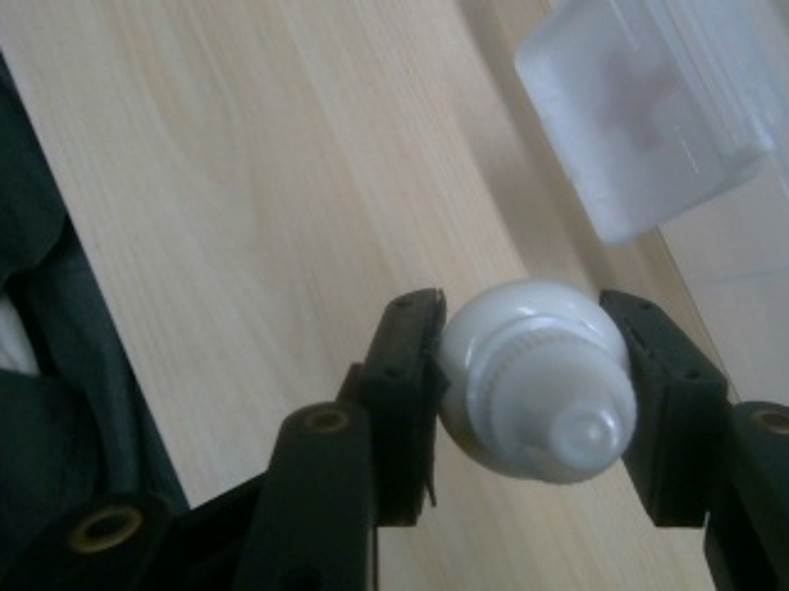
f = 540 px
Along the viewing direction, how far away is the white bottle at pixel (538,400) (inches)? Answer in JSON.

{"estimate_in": 2.8}

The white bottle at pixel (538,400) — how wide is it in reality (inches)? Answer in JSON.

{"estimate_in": 1.0}

